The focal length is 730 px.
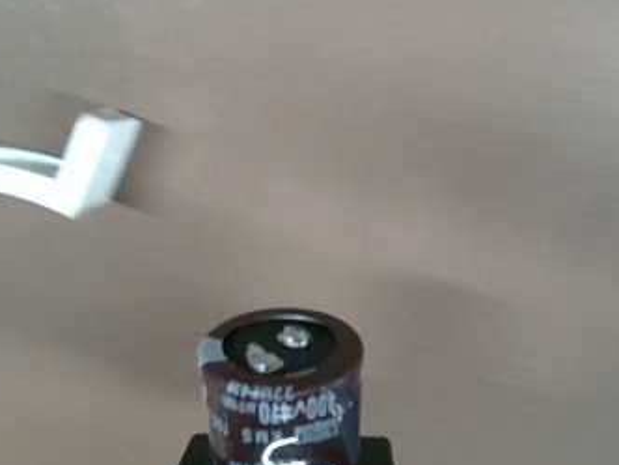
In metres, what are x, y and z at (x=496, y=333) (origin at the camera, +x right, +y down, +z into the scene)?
(0.055, 0.029, 0.210)

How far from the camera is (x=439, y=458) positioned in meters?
0.22

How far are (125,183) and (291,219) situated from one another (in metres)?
0.05

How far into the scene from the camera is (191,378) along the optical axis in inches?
8.67

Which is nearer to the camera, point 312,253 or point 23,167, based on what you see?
point 23,167

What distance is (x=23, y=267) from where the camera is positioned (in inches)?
8.39

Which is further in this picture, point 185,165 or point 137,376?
point 137,376

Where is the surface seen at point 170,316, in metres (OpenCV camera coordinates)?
(-0.041, 0.025, 0.215)

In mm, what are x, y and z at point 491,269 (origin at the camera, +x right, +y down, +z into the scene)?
(52, 11, 204)

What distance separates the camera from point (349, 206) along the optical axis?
202 millimetres

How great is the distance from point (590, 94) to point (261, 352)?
0.12m

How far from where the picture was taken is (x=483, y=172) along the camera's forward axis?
0.644ft

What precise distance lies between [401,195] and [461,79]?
0.04 m

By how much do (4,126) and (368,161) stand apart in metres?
0.10

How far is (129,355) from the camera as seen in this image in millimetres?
219

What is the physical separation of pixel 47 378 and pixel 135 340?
31mm

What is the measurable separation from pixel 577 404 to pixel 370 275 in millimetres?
75

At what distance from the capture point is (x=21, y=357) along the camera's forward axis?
0.727ft

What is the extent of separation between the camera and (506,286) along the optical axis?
0.674 ft

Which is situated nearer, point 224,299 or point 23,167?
point 23,167

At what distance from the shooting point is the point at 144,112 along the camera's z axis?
0.20 m
